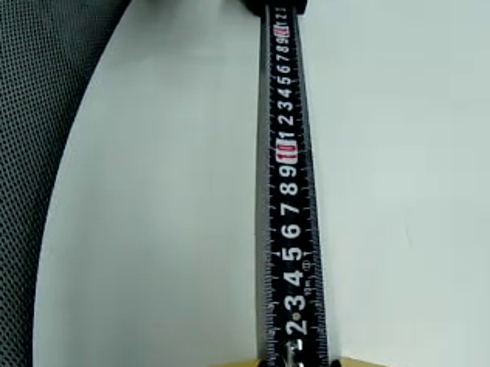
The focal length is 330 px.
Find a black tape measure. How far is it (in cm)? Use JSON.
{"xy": [295, 336], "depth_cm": 11.8}
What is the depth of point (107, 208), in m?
0.15
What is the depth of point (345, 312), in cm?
13.3
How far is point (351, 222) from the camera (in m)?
0.15
